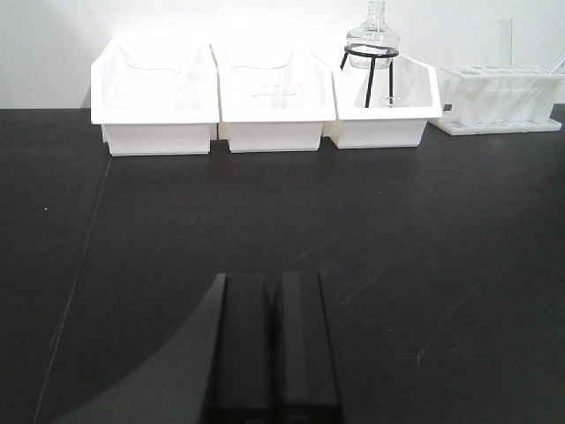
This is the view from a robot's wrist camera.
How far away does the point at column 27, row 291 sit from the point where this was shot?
It's 13.8 inches away.
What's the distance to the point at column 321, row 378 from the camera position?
Maybe 3.0 inches.
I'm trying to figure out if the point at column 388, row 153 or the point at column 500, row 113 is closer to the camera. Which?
Pretty sure it's the point at column 388, row 153.
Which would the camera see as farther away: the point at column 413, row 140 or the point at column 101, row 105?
That would be the point at column 413, row 140.
